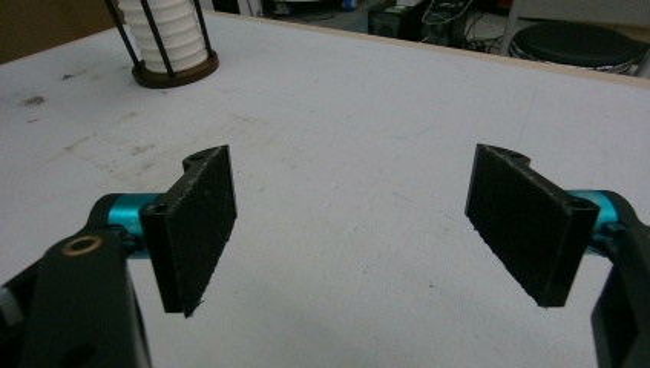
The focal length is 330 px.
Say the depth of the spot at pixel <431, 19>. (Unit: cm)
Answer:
approximately 153.6 centimeters
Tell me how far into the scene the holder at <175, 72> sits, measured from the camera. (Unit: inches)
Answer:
approximately 15.6 inches
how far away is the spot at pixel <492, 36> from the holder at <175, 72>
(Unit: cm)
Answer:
approximately 212.9 centimeters
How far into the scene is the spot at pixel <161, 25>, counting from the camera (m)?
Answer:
approximately 0.365 meters
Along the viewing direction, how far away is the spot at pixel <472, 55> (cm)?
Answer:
approximately 40.9 centimeters
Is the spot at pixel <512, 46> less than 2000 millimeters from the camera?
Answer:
yes
